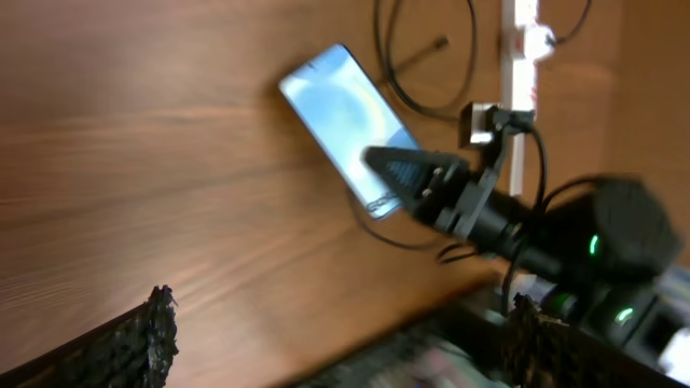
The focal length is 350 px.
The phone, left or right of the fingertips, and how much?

Best guess: 0.5cm right.

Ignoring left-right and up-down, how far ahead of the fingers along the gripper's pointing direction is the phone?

Approx. 26.0cm.

